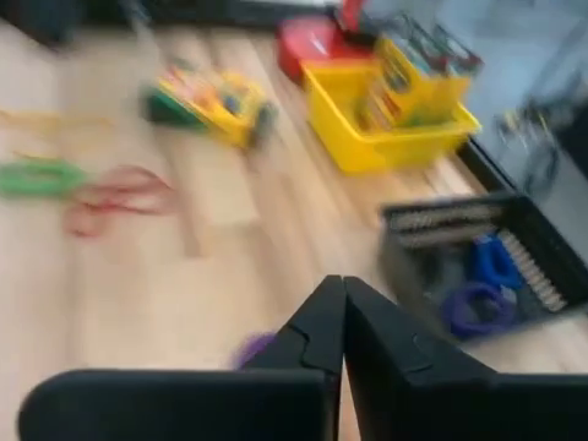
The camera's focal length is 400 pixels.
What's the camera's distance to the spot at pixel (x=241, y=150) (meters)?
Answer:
0.381 m
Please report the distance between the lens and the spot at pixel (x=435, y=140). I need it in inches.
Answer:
15.0 in
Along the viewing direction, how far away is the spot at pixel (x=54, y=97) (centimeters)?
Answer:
37.5 cm
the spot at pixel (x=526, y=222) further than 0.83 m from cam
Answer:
no
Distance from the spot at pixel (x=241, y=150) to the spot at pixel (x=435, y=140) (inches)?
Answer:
7.4 in
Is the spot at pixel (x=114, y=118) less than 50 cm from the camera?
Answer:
yes
